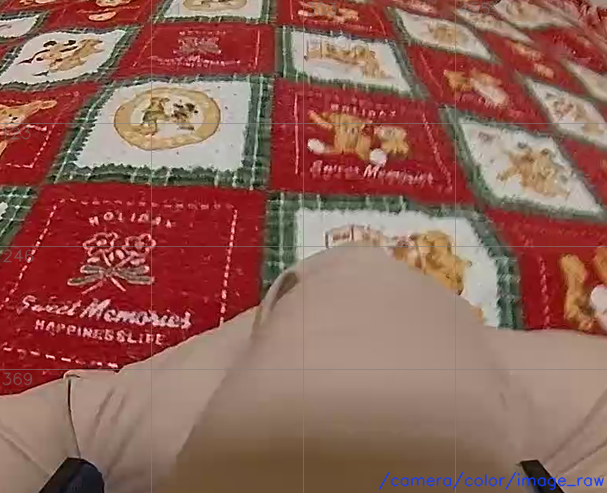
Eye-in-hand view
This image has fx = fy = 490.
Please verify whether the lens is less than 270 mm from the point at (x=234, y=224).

Yes

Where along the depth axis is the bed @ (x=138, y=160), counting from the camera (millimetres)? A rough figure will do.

Approximately 193 mm

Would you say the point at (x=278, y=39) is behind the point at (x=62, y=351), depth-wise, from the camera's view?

Yes

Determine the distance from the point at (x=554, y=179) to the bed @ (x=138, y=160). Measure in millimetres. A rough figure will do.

Approximately 210 mm

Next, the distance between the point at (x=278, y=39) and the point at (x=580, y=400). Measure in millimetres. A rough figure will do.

Approximately 285 mm

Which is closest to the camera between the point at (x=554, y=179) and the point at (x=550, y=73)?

The point at (x=554, y=179)

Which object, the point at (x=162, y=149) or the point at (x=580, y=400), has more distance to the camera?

The point at (x=162, y=149)

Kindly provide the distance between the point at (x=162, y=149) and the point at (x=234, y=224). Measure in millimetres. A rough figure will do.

Approximately 58 mm

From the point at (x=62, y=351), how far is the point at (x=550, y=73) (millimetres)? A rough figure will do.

Approximately 436 mm

